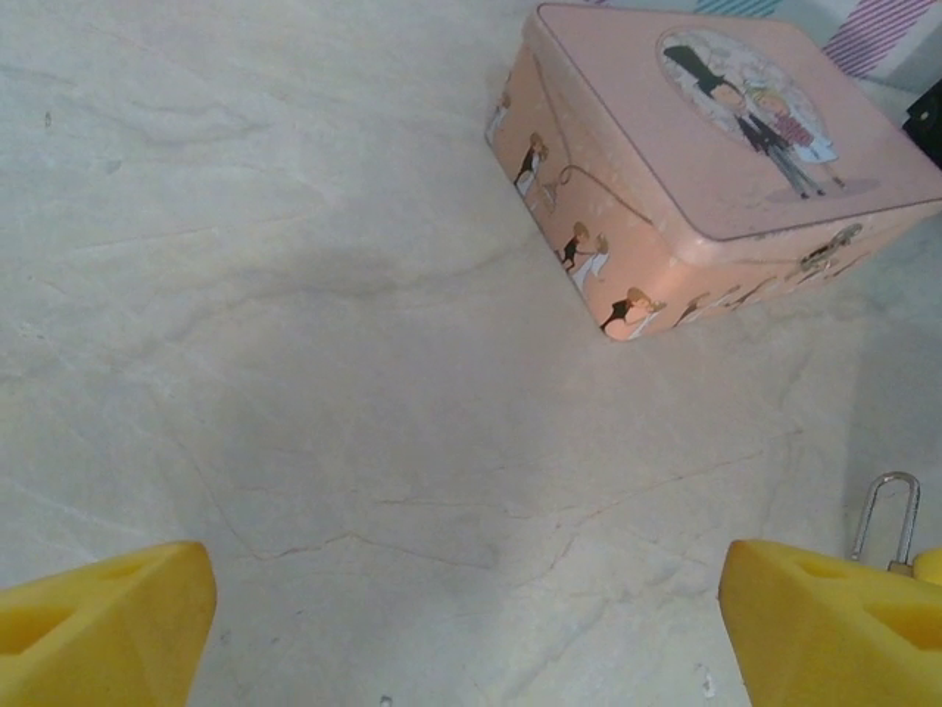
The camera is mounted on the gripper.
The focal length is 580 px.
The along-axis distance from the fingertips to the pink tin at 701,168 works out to 22 cm.
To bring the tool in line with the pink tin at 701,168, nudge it right.
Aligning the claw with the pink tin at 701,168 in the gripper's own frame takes 12 cm to the right and 3 cm up.
